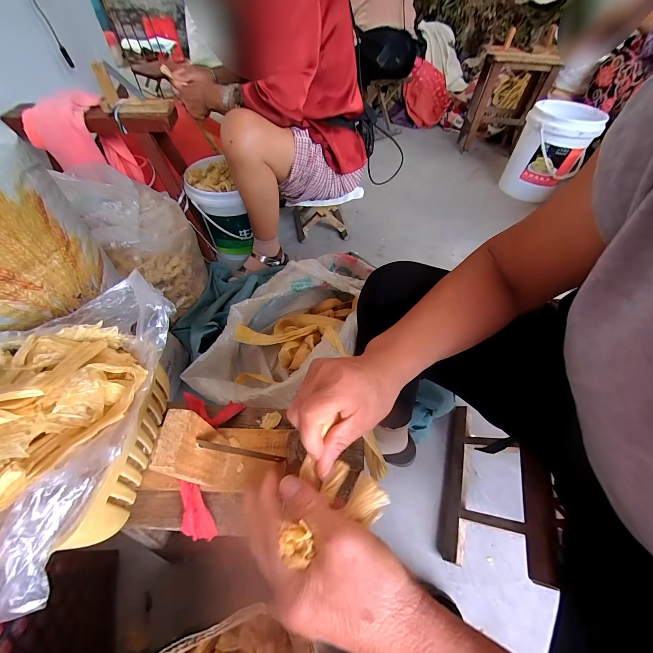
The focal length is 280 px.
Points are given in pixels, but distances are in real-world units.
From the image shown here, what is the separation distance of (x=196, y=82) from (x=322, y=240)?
0.575 meters

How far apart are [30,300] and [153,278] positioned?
13.07 inches

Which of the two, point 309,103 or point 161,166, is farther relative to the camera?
point 161,166

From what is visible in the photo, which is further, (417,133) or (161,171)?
(417,133)

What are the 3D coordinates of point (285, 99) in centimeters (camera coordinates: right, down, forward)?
(-9.5, -51.9, 64.8)

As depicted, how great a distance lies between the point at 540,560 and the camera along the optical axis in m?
0.325

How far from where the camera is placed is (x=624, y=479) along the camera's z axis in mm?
220

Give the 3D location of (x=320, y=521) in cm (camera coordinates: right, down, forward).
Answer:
(-0.4, 12.8, 18.6)

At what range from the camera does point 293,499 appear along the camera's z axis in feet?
0.666

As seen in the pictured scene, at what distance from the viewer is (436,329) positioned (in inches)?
11.44

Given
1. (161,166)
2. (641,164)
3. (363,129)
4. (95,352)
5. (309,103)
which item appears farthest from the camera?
(161,166)

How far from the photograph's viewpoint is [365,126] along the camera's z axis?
2.575 feet

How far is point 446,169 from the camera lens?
1.497m

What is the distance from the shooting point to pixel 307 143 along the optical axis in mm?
732

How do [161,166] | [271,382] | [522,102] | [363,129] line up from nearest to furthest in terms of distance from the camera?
1. [271,382]
2. [363,129]
3. [161,166]
4. [522,102]

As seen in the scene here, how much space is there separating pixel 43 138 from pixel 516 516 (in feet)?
4.594

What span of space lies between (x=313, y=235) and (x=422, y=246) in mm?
431

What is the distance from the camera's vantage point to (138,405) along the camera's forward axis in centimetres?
24.0

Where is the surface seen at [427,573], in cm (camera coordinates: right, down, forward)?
(19.2, 46.9, 53.8)

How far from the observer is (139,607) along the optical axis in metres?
0.484

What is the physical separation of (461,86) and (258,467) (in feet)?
9.308

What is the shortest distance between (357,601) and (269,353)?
45.3 centimetres
